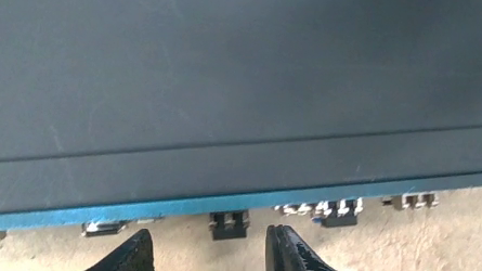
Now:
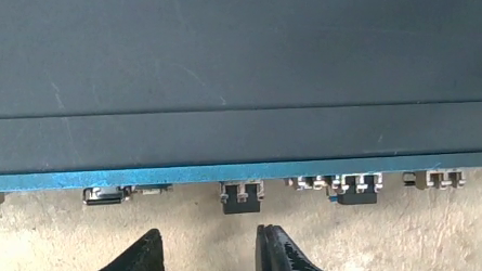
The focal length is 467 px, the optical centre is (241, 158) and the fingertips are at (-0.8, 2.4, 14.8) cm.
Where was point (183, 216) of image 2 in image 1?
[176, 239]
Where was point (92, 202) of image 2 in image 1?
[91, 233]
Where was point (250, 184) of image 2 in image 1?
[237, 213]
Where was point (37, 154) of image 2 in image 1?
[38, 194]
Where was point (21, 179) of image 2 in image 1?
[23, 217]
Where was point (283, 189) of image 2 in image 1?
[268, 213]
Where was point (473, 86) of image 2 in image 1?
[443, 115]
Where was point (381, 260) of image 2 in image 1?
out of view
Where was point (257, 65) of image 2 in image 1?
[242, 103]
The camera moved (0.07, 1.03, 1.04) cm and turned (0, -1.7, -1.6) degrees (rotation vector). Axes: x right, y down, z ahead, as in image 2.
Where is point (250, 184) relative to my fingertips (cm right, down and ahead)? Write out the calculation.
Same point in image 1: (237, 213)
Lens distortion: small
With the camera's turn undone = (237, 213) rotated by (0, 1.7, 1.6) degrees = (249, 213)
Disparity in y = 213 - 184 = 29 px
Pixels from centre = 213 - 158 = 55 px
Depth = (focal length × move down - pixels from centre × move ahead) / disparity = (467 × 1.03 - 55 × 1.04) / 29 = (481.01 - 57.2) / 29 = 423.81 / 29 = 14.6 cm
Right of the camera = (x - centre x) × depth / focal length = (250 - 241) × 14.6 / 467 = 0.3 cm
Down from the camera = (y - centre y) × depth / focal length = (184 - 158) × 14.6 / 467 = 0.8 cm
Offset = (right, down, depth) - fingertips = (0.3, 0.8, 14.6) - (-0.8, 2.4, 14.8) = (1.1, -1.6, -0.2) cm
If I closed now, would that point be between the fingertips? maybe
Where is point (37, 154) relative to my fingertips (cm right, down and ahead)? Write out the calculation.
Same point in image 1: (38, 194)
Lens distortion: small
With the camera's turn undone = (38, 194) rotated by (0, 1.7, 1.6) degrees = (53, 188)
Disparity in y = 188 - 154 = 34 px
Pixels from centre = 188 - 158 = 30 px
Depth = (focal length × move down - pixels from centre × move ahead) / disparity = (467 × 1.03 - 30 × 1.04) / 34 = (481.01 - 31.2) / 34 = 449.81 / 34 = 13.2 cm
Right of the camera = (x - centre x) × depth / focal length = (37 - 241) × 13.2 / 467 = -5.8 cm
Down from the camera = (y - centre y) × depth / focal length = (154 - 158) × 13.2 / 467 = -0.1 cm
Offset = (right, down, depth) - fingertips = (-5.8, -0.1, 13.2) - (-0.8, 2.4, 14.8) = (-5.0, -2.5, -1.6) cm
If I closed now, would that point be between the fingertips? no
